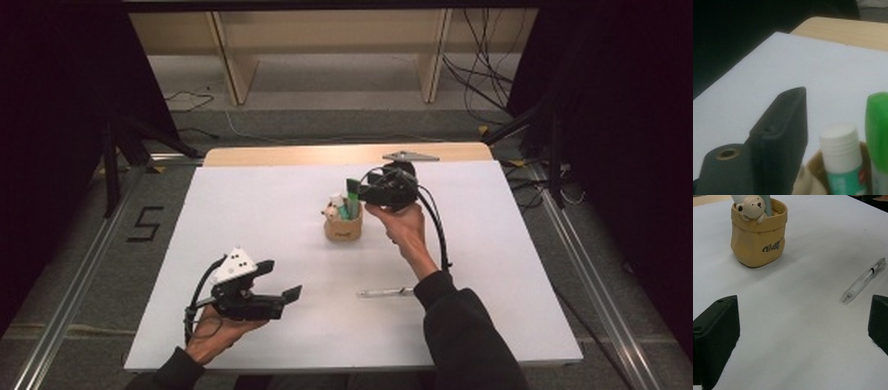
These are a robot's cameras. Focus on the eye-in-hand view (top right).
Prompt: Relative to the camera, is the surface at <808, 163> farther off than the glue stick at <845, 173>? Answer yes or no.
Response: Yes

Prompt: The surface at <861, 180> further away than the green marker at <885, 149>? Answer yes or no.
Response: Yes

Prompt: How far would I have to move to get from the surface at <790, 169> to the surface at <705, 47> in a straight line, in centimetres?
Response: The distance separating the surface at <790, 169> and the surface at <705, 47> is roughly 75.6 centimetres.

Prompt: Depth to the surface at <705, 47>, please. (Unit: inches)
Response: The range from the camera to the surface at <705, 47> is 30.9 inches.

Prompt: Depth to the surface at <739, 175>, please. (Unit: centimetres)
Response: From the lens, the surface at <739, 175> is about 6.7 centimetres away.

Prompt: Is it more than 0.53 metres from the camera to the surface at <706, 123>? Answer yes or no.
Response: No

